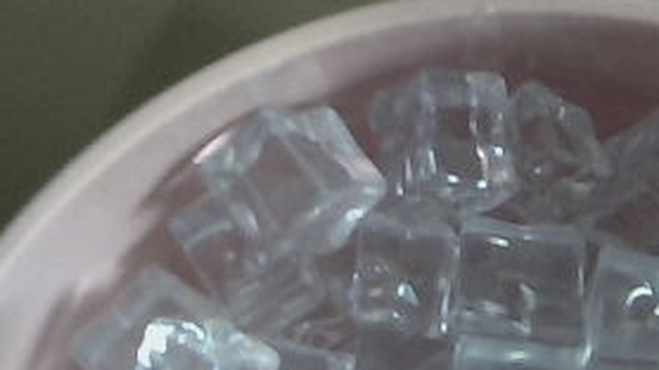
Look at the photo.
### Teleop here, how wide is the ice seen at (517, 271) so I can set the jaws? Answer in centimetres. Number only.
2.3

